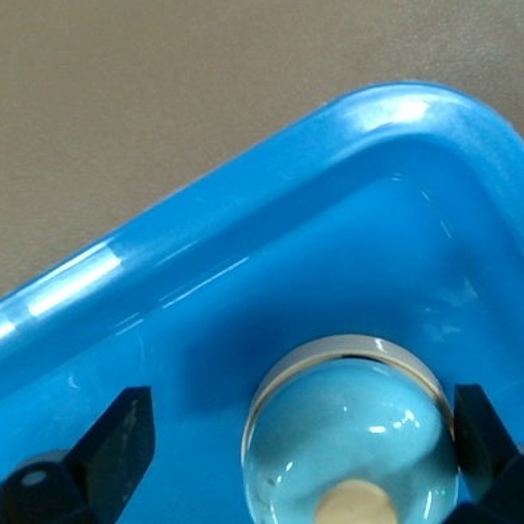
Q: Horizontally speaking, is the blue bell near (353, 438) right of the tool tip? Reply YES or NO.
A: YES.
